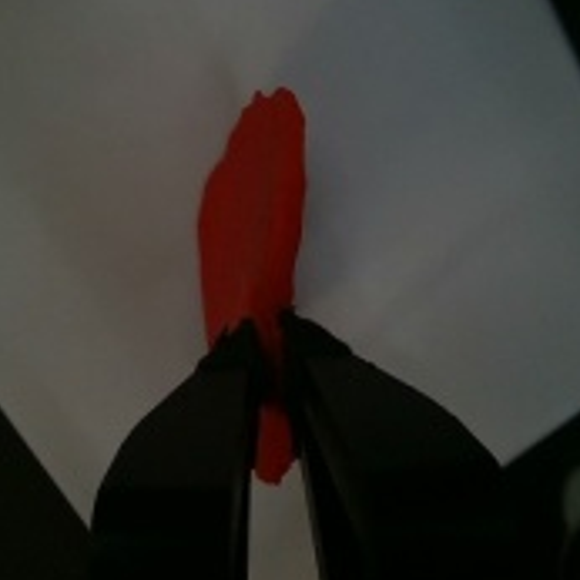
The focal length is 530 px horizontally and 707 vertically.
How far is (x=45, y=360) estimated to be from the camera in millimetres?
237

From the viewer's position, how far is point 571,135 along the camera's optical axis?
0.207 m

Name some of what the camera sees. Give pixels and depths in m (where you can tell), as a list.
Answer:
- dough (253,219)
- board (48,85): 0.210 m

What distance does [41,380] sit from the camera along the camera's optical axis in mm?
239

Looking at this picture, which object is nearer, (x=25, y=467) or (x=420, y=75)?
(x=420, y=75)

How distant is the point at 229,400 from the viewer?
97 millimetres

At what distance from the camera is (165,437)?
85 millimetres

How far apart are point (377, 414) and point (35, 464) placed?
22.0 cm

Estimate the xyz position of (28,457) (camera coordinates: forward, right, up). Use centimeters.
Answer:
(25.1, -13.0, -6.3)

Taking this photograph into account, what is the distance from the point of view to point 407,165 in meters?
0.210

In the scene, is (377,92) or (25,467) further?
(25,467)

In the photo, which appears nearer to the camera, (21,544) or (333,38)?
(333,38)

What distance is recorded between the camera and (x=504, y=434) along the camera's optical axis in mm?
235

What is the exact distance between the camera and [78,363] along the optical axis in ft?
0.775

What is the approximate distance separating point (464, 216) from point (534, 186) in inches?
1.07

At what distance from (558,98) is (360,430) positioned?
0.532ft

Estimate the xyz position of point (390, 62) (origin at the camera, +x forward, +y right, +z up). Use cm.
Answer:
(20.2, 3.8, 6.5)

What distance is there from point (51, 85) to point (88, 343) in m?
0.086
